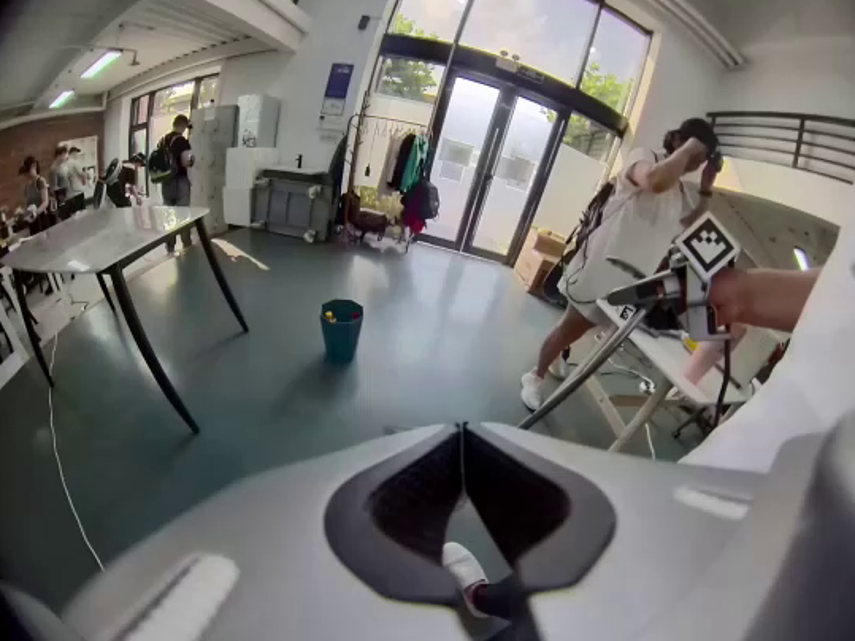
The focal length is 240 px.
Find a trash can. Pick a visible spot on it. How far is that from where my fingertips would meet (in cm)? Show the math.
Where the fingertips would meet: at (470, 421), depth ≈ 11.0 cm
Trash can: at (345, 337), depth ≈ 110.2 cm
Forward = object depth - fingertip depth = 110.2 - 11.0 = 99.2 cm
Right of the fingertips ≈ -53.8 cm
Down from the fingertips ≈ 7.3 cm
Distance = √(forward² + right² + down²) = √(99.2² + (-53.8)² + 7.3²) = 113.1 cm
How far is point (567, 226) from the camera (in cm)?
321.8
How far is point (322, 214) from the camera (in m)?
2.410
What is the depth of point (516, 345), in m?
1.792
